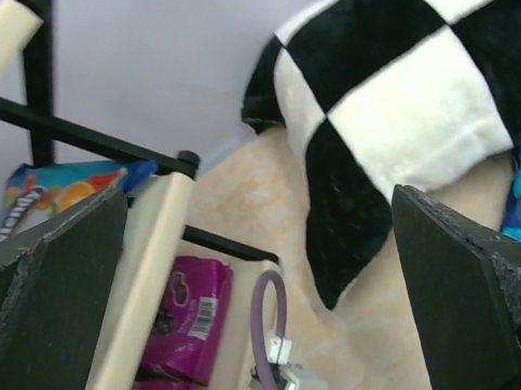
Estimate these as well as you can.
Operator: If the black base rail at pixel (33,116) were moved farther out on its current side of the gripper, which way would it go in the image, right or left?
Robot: left
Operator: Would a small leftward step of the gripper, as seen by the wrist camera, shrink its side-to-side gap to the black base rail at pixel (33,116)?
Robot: yes
